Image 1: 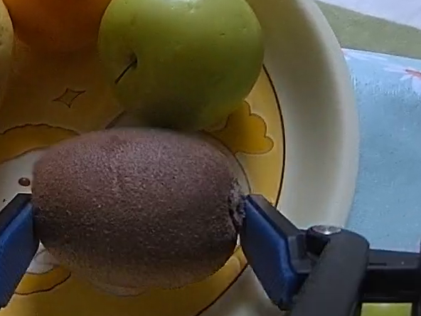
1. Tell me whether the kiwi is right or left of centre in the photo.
left
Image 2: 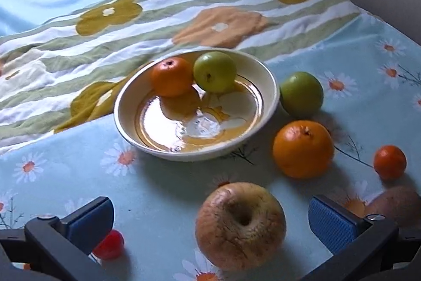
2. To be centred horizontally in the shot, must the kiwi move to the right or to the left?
left
